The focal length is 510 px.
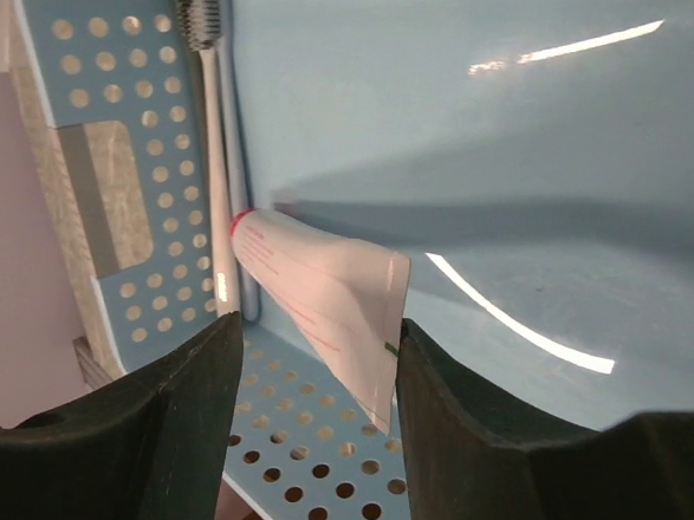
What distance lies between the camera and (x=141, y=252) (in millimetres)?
280

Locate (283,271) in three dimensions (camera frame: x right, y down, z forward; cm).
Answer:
(-2.6, 0.5, 20.8)

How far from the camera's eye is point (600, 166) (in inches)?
5.90

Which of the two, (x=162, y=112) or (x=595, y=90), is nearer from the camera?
(x=595, y=90)

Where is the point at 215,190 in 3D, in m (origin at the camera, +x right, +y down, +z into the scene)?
(-0.073, -0.038, 0.282)

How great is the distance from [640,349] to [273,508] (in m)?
0.154

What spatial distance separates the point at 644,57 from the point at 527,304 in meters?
0.085

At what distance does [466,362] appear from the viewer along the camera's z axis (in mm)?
212

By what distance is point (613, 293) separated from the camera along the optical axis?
0.159 metres

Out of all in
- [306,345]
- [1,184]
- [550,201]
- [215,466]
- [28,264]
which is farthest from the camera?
[28,264]

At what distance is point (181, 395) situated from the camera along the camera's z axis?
0.091 metres

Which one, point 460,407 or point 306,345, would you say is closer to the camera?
point 460,407

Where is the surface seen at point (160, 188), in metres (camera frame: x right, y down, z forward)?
(-0.102, -0.039, 0.276)

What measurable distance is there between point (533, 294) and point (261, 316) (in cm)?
18.3

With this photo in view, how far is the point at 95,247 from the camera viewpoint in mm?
261

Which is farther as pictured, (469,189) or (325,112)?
(325,112)

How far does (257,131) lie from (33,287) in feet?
1.920

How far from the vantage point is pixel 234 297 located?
306 mm

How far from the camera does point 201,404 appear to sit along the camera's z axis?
0.341 ft

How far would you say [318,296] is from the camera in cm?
18.5

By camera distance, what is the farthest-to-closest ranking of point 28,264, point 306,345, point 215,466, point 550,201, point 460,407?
1. point 28,264
2. point 306,345
3. point 550,201
4. point 215,466
5. point 460,407

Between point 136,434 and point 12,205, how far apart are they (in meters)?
0.701

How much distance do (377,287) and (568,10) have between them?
0.095 metres
